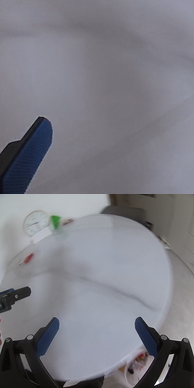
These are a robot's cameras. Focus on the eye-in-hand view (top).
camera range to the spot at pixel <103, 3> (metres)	0.307
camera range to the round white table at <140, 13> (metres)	0.298
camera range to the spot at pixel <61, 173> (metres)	0.236
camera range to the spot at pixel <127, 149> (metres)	0.241
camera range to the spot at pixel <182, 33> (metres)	0.285
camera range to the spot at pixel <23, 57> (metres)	0.283
